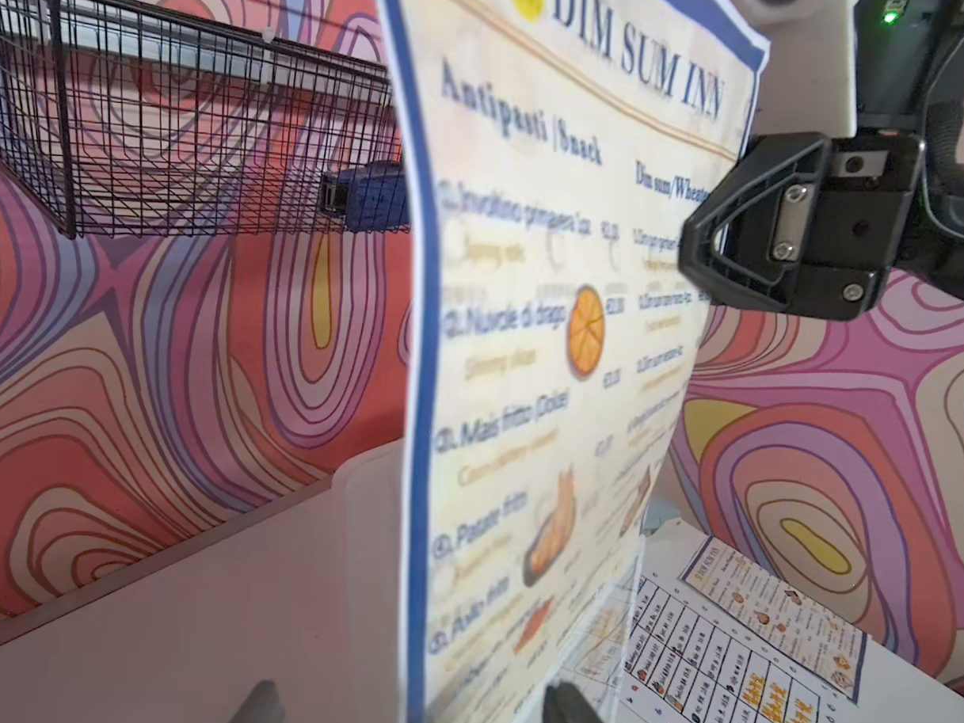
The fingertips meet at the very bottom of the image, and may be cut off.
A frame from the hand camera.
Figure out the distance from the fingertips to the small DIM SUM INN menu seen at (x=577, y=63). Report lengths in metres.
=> 0.12 m
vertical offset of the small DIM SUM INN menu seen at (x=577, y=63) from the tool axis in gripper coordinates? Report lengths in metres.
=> 0.10 m up
